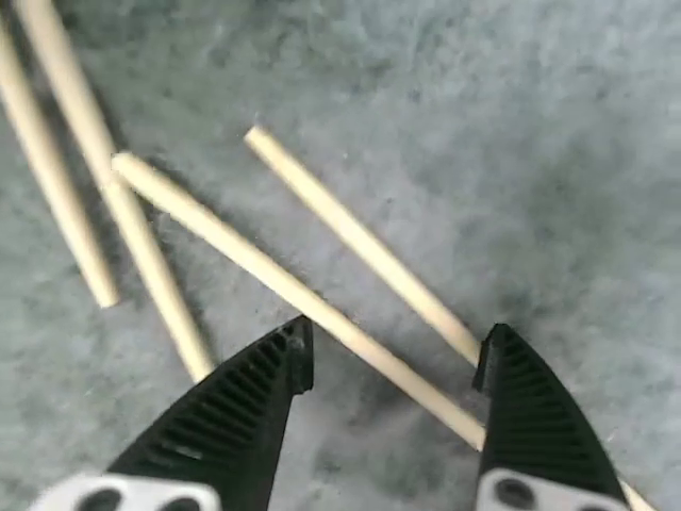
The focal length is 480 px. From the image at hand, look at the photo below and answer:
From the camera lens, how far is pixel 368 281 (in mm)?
121

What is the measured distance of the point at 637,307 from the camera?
122mm

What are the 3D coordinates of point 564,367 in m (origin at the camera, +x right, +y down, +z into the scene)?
(0.058, 0.031, 0.132)

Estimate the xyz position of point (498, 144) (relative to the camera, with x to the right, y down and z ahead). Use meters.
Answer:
(0.032, -0.024, 0.105)

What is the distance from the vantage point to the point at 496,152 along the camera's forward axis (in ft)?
0.347

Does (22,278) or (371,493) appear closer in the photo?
(22,278)

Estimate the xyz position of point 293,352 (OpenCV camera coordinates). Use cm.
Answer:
(-1.4, 2.3, 11.4)

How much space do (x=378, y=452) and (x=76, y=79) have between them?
12.7 centimetres

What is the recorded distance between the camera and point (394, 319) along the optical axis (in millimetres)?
126

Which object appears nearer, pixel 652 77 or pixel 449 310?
pixel 652 77

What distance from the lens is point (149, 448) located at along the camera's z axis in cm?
8.4

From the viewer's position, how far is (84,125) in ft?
0.345

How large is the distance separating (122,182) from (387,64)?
65 mm

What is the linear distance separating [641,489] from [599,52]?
0.134m

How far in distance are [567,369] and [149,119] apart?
12.3 centimetres

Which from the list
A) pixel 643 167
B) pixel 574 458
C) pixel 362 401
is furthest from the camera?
pixel 362 401

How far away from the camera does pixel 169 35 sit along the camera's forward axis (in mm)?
98

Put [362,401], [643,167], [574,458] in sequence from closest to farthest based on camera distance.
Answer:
[574,458] < [643,167] < [362,401]

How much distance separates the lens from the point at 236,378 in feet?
0.339

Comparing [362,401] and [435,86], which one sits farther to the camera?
[362,401]

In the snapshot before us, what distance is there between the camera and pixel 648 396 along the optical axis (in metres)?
0.135

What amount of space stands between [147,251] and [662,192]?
0.396 ft

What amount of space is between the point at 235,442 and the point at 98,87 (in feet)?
0.259
